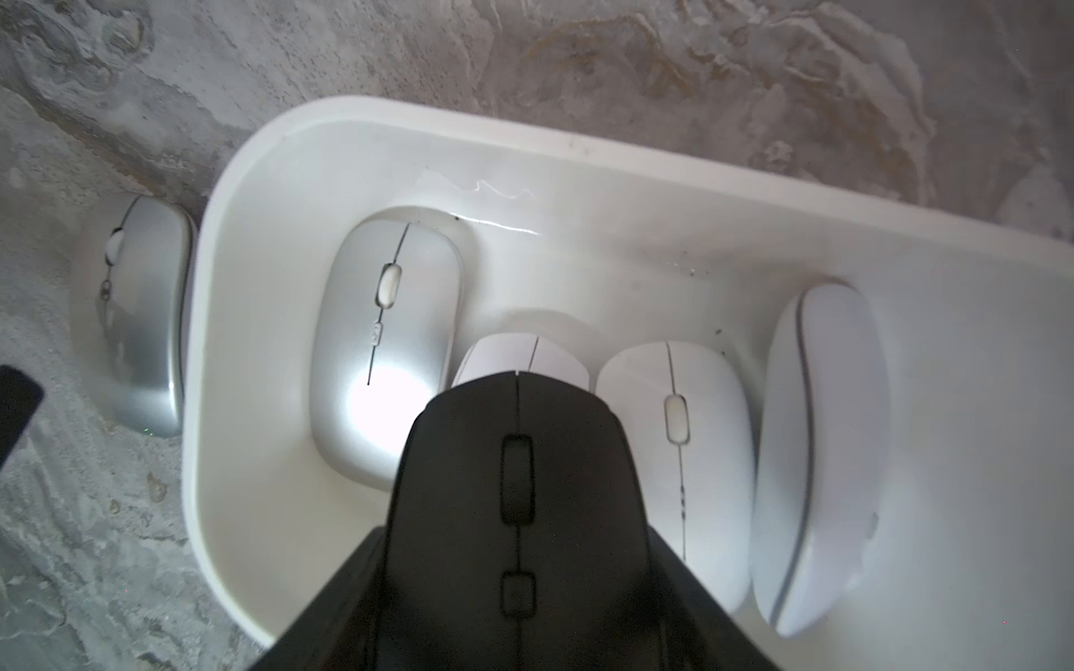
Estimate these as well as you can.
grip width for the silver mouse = 6 cm
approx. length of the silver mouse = 11 cm
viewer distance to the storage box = 12 cm
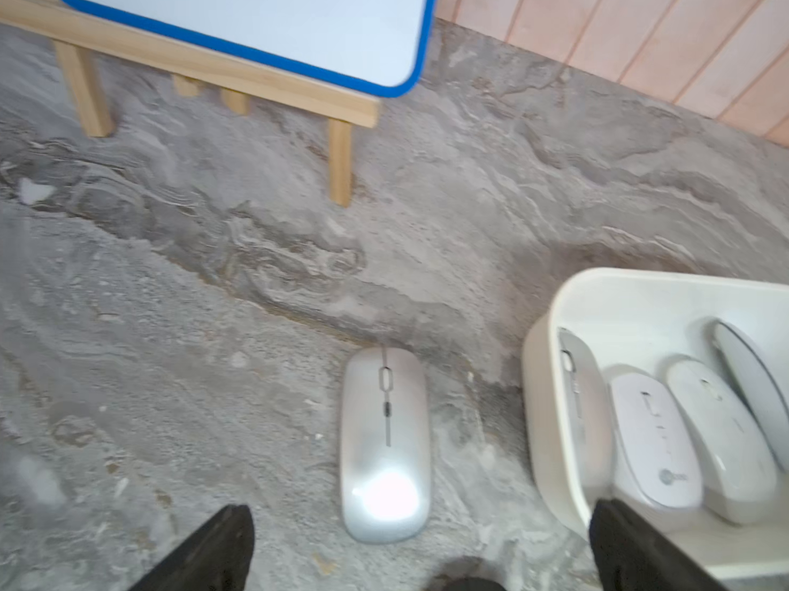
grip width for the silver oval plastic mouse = 5 cm
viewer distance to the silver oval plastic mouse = 21 cm
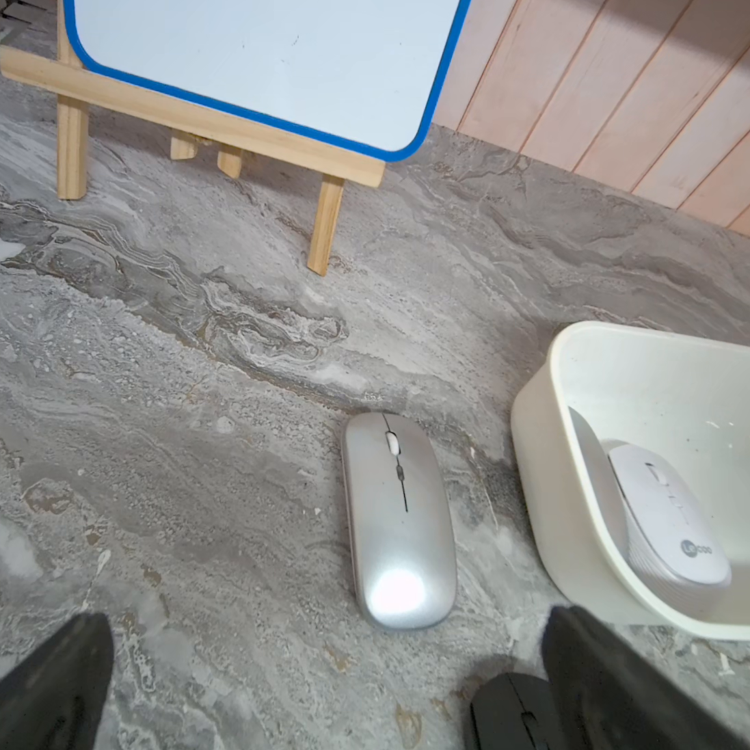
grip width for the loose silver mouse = 5 cm
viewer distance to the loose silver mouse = 23 cm
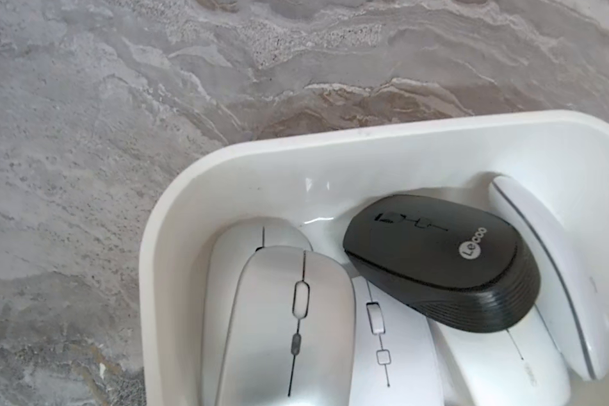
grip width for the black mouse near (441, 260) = 6 cm
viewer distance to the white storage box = 20 cm
